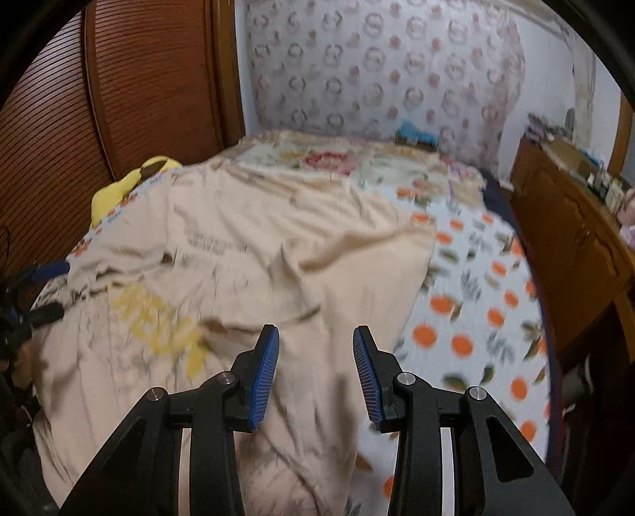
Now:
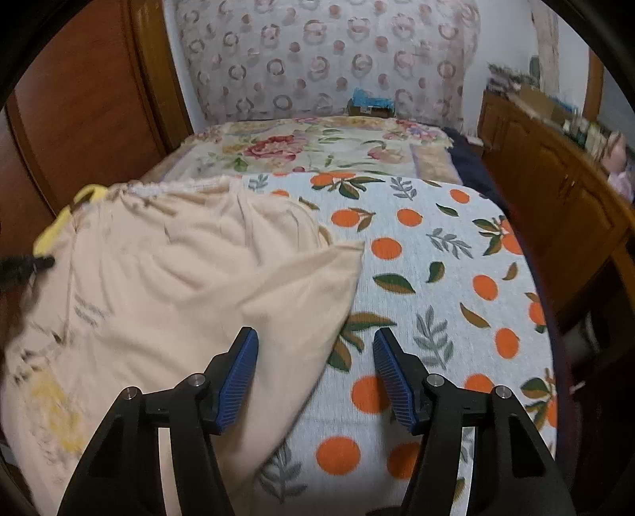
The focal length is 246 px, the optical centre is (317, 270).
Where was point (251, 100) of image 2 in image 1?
[306, 113]
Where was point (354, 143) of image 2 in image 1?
[400, 170]
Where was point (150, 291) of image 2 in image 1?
[285, 239]
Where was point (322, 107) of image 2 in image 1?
[371, 132]
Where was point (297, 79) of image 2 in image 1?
[352, 101]
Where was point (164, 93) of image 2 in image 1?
[226, 89]
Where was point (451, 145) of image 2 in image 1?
[484, 186]
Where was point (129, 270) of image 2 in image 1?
[257, 224]
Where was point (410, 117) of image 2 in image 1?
[450, 154]
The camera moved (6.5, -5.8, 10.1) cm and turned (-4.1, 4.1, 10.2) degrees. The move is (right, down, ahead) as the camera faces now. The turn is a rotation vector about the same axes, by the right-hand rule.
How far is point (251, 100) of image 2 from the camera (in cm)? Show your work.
In image 1: (306, 113)
Lens distortion: too large to triangulate
Estimated depth: about 155.9 cm
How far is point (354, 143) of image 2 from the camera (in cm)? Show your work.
In image 1: (400, 170)
Lens distortion: too large to triangulate
Estimated depth: about 86.5 cm
